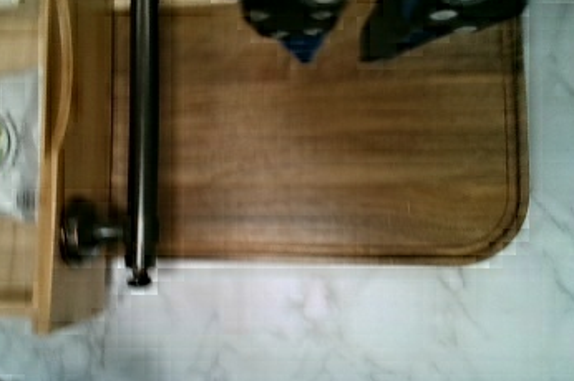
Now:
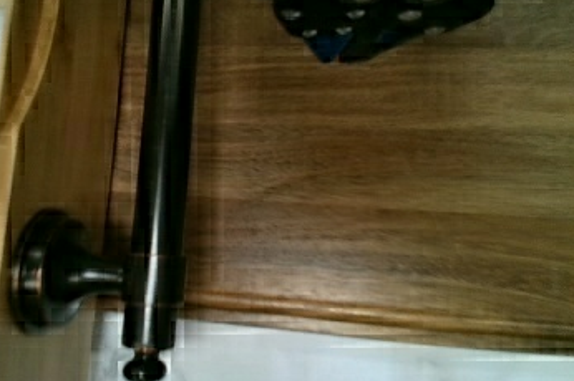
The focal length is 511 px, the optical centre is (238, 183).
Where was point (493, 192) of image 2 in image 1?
[351, 169]
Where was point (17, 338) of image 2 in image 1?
[65, 271]
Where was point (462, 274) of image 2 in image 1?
[333, 221]
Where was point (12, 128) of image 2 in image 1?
[53, 149]
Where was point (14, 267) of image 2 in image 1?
[60, 230]
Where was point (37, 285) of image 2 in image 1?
[75, 239]
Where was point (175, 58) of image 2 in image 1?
[145, 101]
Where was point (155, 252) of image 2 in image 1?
[141, 217]
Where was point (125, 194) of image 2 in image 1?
[120, 184]
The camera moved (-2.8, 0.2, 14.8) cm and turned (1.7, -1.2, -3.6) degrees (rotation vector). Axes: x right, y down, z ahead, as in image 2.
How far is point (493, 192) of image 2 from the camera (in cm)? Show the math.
Same point in image 1: (351, 169)
Lens distortion: small
Corrected for the turn = (351, 169) rotated by (-1.7, 1.2, 3.6) degrees = (362, 192)
Disparity in x = 362 - 493 = -131 px
Pixels from centre = 362 - 238 = 124 px
Depth = (focal length · move right - pixels from centre · move ahead) / disparity = (511 · (-2.8) - 124 · 14.8) / (-131) = (-1430.8 - 1835.2) / (-131) = -3266 / (-131) = 24.9 cm
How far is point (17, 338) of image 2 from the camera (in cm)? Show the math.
Same point in image 1: (65, 271)
Lens distortion: small
Corrected for the turn = (65, 271) rotated by (-1.7, 1.2, 3.6) degrees = (70, 275)
Disparity in y = 275 - 338 = -63 px
Pixels from centre = 275 - 183 = 92 px
Depth = (focal length · move down - pixels from centre · move ahead) / disparity = (511 · 0.2 - 92 · 14.8) / (-63) = (102.2 - 1361.6) / (-63) = -1259.4 / (-63) = 20.0 cm
